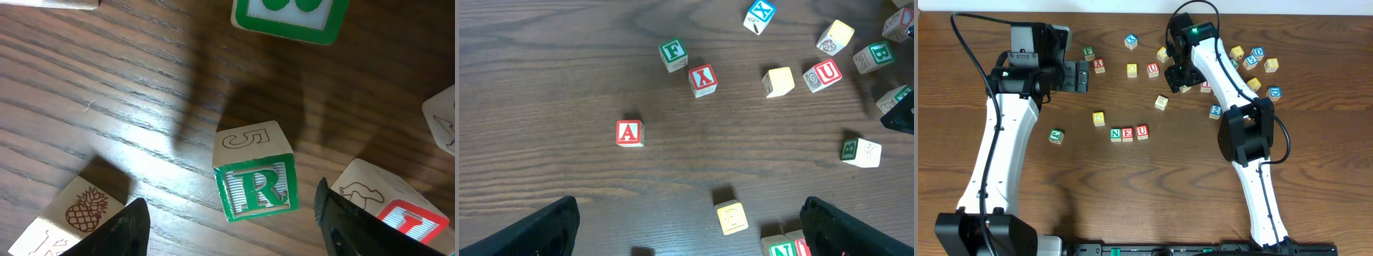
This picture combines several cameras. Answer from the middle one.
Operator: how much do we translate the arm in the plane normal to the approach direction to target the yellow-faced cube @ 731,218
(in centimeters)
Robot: 5.1 to the right; 14.0 down
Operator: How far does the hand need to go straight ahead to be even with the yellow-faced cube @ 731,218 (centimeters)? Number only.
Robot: 12.5
